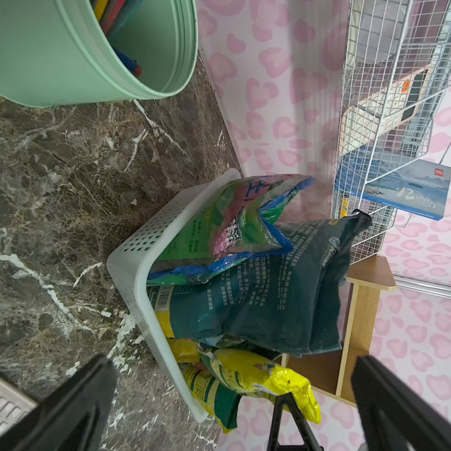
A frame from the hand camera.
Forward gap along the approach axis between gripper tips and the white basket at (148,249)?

The forward distance from the fingertips along the gripper's pointing direction to the white basket at (148,249) is 180mm.

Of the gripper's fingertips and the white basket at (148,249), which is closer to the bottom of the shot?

The gripper's fingertips are closer to the bottom edge than the white basket at (148,249).

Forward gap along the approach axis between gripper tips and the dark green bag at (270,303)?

The forward distance from the fingertips along the gripper's pointing direction to the dark green bag at (270,303) is 146mm.

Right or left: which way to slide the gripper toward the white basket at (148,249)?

Horizontally, the white basket at (148,249) is offset from the gripper to the left.

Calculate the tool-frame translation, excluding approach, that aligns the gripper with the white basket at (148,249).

The in-plane displacement from the gripper axis to the white basket at (148,249) amounts to 97mm left and 64mm down.

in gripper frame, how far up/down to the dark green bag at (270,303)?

The gripper's vertical error to the dark green bag at (270,303), expressed in its own frame, is 107mm down.

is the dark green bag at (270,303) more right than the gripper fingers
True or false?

true

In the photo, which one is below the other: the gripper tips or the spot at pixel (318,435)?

In the photo, the spot at pixel (318,435) is below the gripper tips.

